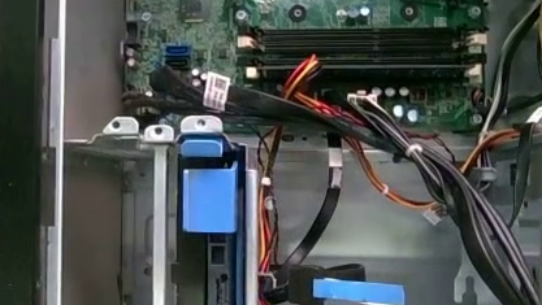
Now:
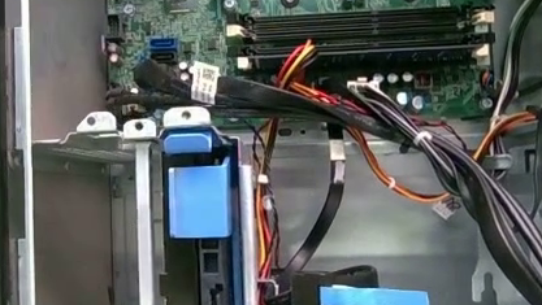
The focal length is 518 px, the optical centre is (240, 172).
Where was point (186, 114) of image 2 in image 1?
[201, 122]
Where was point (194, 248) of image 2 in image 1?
[203, 241]
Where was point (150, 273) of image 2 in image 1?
[163, 262]
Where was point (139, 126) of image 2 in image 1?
[159, 131]
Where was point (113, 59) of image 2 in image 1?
[130, 63]
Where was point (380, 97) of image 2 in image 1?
[377, 110]
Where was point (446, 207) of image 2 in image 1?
[435, 213]
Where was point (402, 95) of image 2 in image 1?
[398, 108]
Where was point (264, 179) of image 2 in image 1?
[267, 181]
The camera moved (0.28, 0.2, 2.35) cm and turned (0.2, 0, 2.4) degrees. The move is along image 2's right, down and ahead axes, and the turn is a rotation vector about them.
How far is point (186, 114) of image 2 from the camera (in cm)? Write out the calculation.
In image 1: (201, 122)
Lens distortion: small
Without the rotation = (201, 122) rotated by (-0.2, 0, -2.4) degrees = (199, 126)
Parallax in x = 199 - 186 = 13 px
Pixels from centre = 199 - 240 = -41 px
Depth = (focal length * move right - pixels from centre * move ahead) / parallax = (518 * 0.28 - (-41) * 2.35) / 13 = (145.04 - (-96.35)) / 13 = 241.39 / 13 = 18.6 cm
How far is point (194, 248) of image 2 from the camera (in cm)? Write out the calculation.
In image 1: (203, 241)
Lens distortion: small
Without the rotation = (203, 241) rotated by (-0.2, 0, -2.4) degrees = (206, 244)
Parallax in x = 206 - 194 = 12 px
Pixels from centre = 206 - 240 = -34 px
Depth = (focal length * move right - pixels from centre * move ahead) / parallax = (518 * 0.28 - (-34) * 2.35) / 12 = (145.04 - (-79.9)) / 12 = 224.94 / 12 = 18.7 cm
